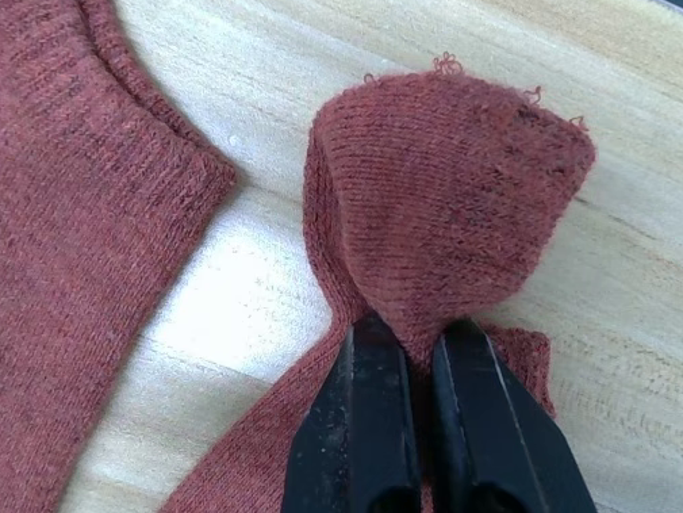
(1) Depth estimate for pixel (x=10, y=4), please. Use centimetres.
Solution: Pixel (x=10, y=4) lies at roughly 9.4 centimetres from the camera.
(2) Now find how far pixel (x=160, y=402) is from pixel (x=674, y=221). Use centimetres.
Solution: Measured point to point, pixel (x=674, y=221) and pixel (x=160, y=402) are 11.3 centimetres apart.
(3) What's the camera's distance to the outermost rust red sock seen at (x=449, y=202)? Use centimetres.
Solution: Seen from the camera, the outermost rust red sock seen at (x=449, y=202) lies at a depth of 7.3 centimetres.
